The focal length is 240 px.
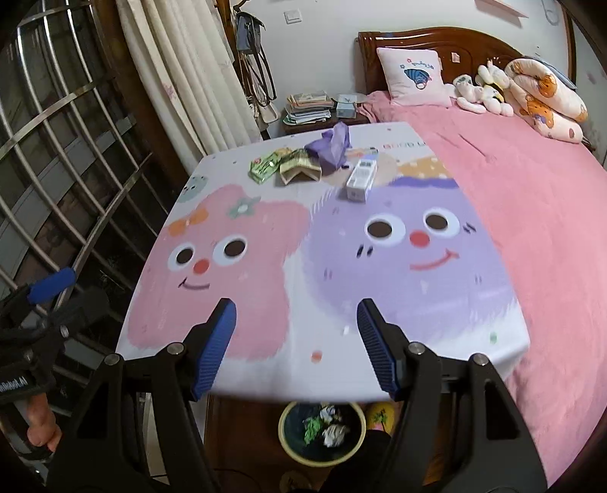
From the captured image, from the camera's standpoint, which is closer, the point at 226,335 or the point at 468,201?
the point at 226,335

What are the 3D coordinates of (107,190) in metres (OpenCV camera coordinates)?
(-0.645, -0.178, 0.556)

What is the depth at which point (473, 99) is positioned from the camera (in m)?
0.936

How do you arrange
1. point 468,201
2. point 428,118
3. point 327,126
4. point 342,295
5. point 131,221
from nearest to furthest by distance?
point 342,295 < point 468,201 < point 131,221 < point 428,118 < point 327,126

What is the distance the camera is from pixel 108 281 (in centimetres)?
53.4

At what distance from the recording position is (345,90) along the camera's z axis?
1.307 m

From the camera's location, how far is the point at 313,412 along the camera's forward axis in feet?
2.163

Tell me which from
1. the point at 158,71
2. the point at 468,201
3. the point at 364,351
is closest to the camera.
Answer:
the point at 364,351

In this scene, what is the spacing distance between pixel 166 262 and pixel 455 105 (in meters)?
1.577

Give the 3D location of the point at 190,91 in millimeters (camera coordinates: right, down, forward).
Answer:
(-384, -527, 601)

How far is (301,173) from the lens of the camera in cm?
52.6

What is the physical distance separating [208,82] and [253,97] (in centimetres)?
39.5

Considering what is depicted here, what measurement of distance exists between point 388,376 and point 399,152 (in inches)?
21.89

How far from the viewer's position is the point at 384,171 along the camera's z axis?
47.1 centimetres

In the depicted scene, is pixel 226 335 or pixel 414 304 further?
pixel 414 304

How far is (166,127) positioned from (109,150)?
0.749 feet

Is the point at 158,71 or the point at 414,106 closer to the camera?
the point at 158,71

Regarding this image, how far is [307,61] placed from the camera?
114.9 centimetres

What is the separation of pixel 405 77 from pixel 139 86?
4.197 feet

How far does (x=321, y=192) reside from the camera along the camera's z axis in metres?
0.464

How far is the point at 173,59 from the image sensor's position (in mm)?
488

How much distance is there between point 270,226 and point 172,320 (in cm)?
25.1

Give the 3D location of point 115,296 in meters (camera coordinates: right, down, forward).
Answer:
(-0.596, 0.168, 0.556)
